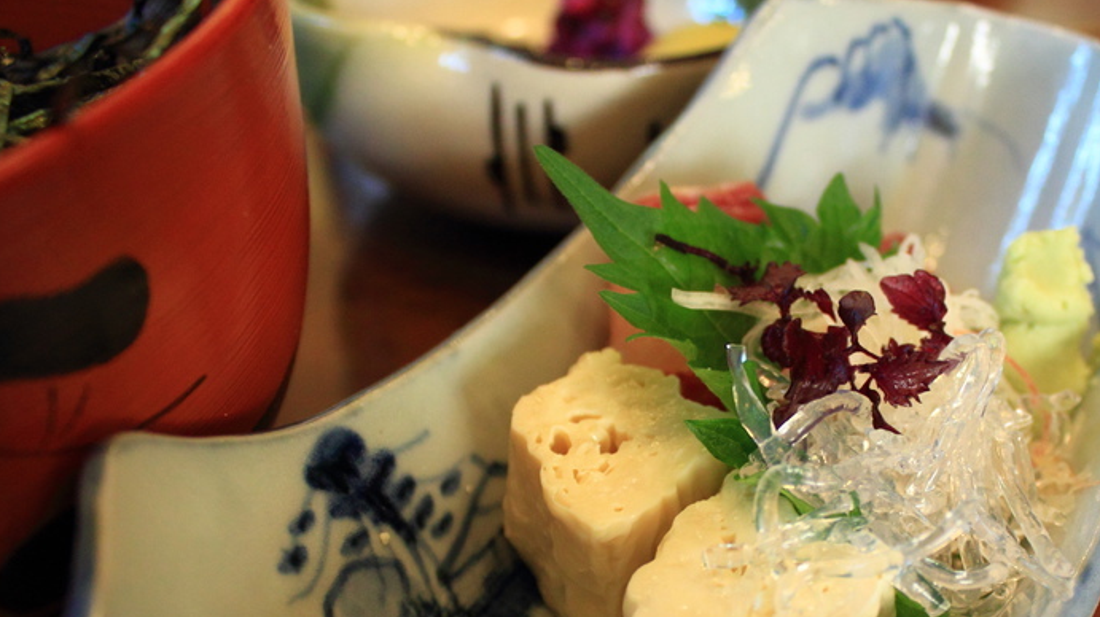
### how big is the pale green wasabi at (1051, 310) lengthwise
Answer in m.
0.022 m

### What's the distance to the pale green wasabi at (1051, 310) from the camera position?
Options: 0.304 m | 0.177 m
0.177 m

